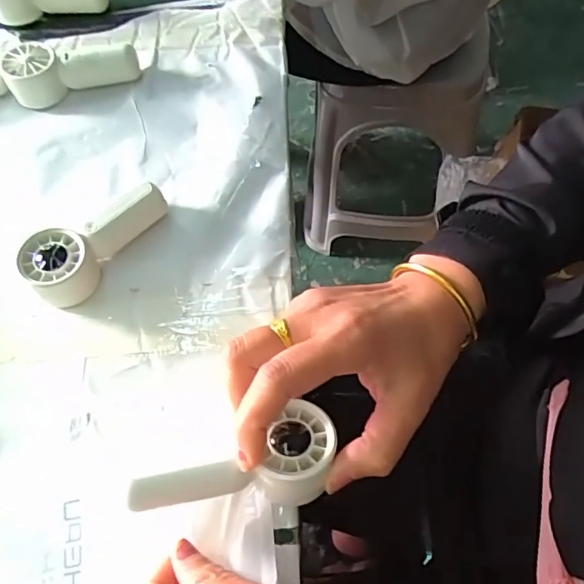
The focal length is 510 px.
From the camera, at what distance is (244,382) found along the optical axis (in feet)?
0.858

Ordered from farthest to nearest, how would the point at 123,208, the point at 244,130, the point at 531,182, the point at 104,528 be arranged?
the point at 244,130 > the point at 123,208 > the point at 531,182 > the point at 104,528

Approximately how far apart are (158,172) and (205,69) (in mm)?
118

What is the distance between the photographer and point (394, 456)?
0.839 feet

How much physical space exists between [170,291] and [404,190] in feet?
3.498

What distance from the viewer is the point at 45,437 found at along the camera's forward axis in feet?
1.024

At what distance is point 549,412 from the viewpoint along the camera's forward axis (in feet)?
1.093

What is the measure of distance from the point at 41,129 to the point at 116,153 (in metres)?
0.077

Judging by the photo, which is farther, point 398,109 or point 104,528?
point 398,109

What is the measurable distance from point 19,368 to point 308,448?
0.674ft

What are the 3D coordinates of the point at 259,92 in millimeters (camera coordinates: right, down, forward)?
(-27, -169, 436)

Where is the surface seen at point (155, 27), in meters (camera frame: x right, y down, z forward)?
(-0.132, -0.255, 0.493)

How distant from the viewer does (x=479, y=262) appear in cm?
29.9

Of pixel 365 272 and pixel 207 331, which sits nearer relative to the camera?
pixel 207 331

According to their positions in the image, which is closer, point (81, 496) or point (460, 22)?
point (81, 496)

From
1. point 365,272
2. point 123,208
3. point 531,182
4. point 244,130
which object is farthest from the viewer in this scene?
point 365,272

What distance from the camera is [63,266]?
337mm

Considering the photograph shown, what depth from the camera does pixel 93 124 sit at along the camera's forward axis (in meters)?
0.431

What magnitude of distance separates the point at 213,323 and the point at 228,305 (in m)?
0.017

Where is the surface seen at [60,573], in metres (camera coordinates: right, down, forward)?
(-0.127, 0.155, 0.278)

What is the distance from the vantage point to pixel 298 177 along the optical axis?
4.617 ft

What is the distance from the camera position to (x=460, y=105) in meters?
0.870

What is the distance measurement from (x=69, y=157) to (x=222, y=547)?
32.1cm
